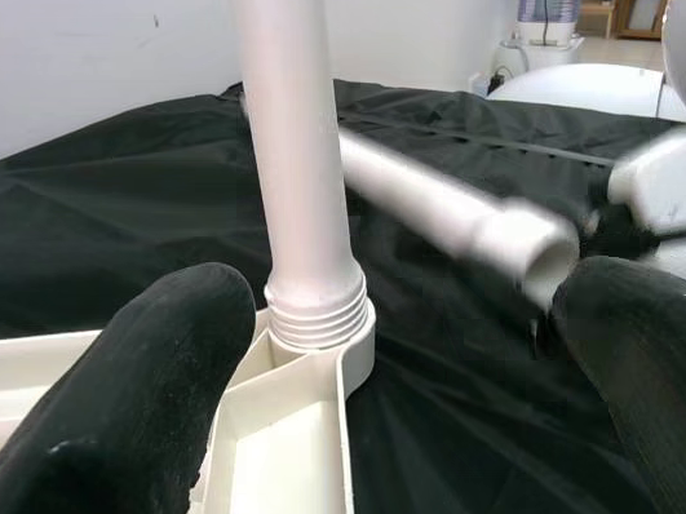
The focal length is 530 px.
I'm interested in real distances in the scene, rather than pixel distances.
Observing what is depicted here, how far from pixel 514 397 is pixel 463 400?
0.026 meters

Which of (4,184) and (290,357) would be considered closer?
(290,357)

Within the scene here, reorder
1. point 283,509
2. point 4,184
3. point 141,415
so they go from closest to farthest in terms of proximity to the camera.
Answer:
point 141,415
point 283,509
point 4,184

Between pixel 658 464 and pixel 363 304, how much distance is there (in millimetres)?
167

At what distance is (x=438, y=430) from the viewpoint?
0.814 ft

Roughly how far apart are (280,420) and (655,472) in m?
0.189

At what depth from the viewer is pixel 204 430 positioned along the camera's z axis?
79 millimetres

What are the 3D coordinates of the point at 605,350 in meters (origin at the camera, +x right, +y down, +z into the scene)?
(0.043, 0.015, 0.084)

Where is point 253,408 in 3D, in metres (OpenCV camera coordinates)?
(-0.040, 0.068, 0.235)

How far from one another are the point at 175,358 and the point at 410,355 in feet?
0.760

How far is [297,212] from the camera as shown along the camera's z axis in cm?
20.5

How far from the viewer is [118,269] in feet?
1.209

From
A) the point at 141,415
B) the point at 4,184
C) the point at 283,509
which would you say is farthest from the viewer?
the point at 4,184

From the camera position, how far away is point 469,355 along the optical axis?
0.937ft

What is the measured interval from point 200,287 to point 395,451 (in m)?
0.182

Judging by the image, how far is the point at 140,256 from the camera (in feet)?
1.258

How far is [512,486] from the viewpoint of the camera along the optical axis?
221mm

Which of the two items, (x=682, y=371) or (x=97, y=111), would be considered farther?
(x=97, y=111)

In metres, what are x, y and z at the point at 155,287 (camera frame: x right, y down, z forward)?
(-0.030, 0.005, 0.086)

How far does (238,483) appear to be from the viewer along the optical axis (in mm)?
223

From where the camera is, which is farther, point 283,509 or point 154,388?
point 283,509

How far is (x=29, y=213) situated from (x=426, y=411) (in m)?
0.379

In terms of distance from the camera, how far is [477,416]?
253mm
